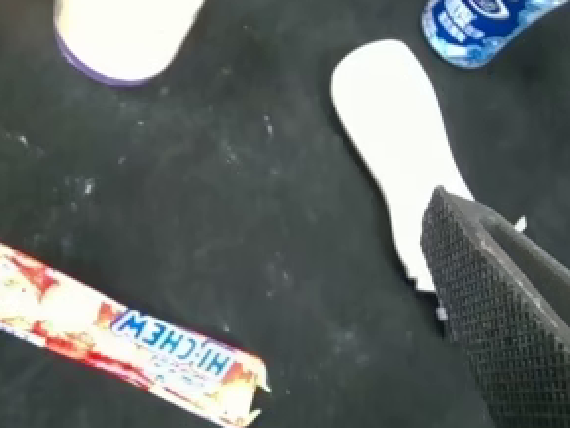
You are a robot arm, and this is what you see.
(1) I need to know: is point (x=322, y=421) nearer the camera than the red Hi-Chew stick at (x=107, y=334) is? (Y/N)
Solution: N
